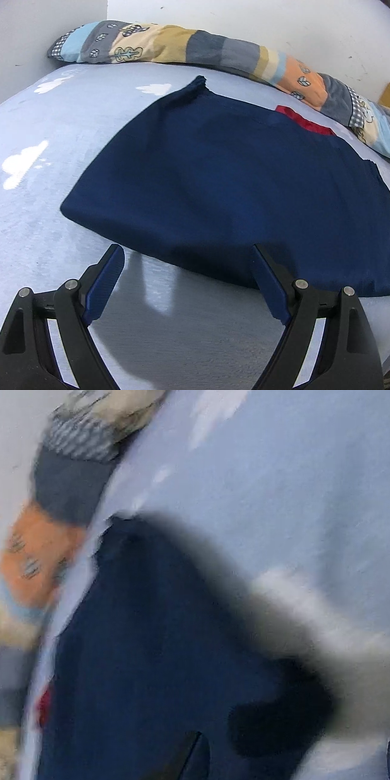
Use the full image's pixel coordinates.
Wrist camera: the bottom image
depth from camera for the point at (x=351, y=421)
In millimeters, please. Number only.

161

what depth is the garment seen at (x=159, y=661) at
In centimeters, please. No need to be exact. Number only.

21

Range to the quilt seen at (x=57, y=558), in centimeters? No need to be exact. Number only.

64

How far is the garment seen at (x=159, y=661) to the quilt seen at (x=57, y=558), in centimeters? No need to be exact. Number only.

49

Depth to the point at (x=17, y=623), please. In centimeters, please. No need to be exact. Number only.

67

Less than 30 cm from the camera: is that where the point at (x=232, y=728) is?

yes

